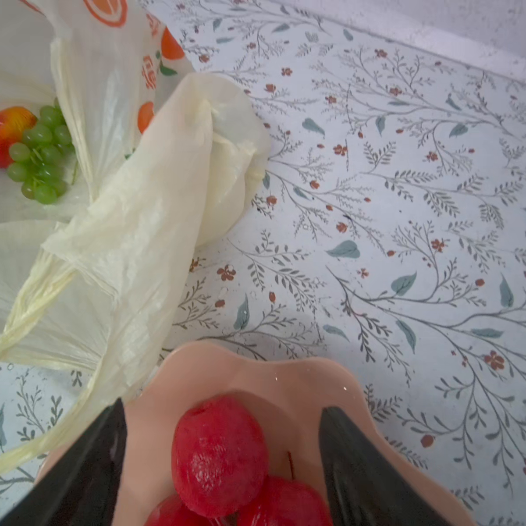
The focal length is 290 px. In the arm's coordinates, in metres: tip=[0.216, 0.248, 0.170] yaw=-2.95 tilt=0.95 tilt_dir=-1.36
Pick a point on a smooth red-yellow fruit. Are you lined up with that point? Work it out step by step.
Smooth red-yellow fruit: pixel (2, 133)
Spot straight below the gripper: (228, 424)
Offset right in the picture ~ -0.232 m
Offset up in the picture ~ 0.242 m
Picture right, in the arm's axes = (cos(yaw), sin(yaw)) = (cos(-2.95), sin(-2.95)) = (-0.982, -0.190)
Picture up, in the arm's axes = (-sin(yaw), cos(yaw)) = (0.190, -0.982)
Move = offset right * picture right + offset up * picture up = -0.232 * (-0.982, -0.190) + 0.242 * (0.190, -0.982) = (0.274, -0.194) m
Target = tip + move = (0.216, 0.248) + (0.274, -0.194) = (0.490, 0.054) m
Length of the move = sqrt(0.274**2 + (-0.194)**2) = 0.336 m
Lined up (within 0.02 m)? 0.336 >= 0.02, so no
